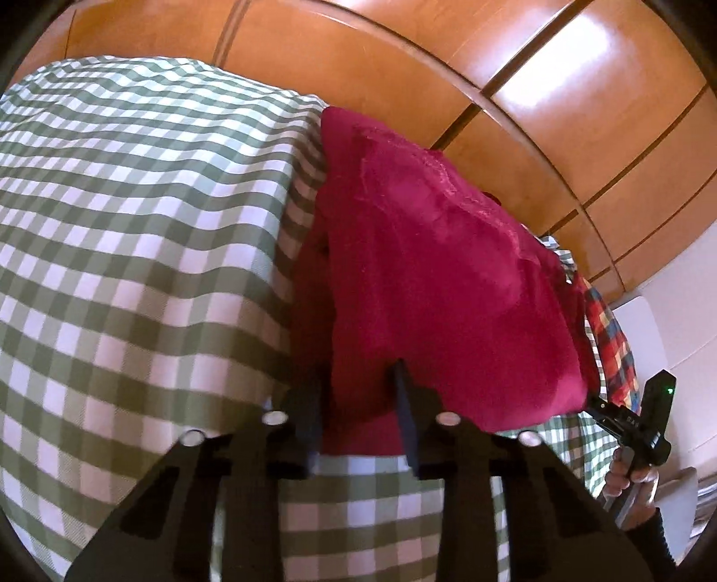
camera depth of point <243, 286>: 112 mm
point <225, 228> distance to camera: 128 mm
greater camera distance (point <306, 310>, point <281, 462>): point <306, 310>
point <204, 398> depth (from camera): 83 mm
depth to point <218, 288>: 107 mm
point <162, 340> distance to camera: 96 mm
